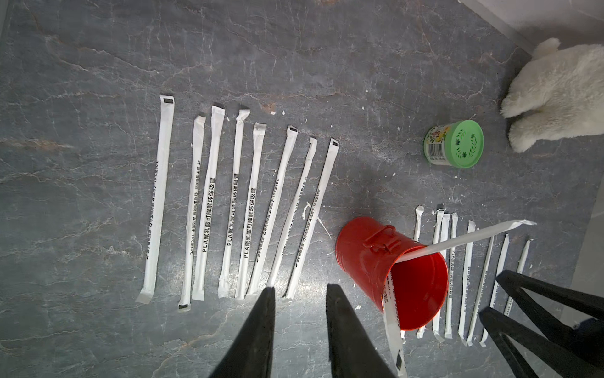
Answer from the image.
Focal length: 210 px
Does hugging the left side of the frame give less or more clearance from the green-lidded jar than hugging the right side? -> more
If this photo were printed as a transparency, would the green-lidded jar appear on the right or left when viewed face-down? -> left
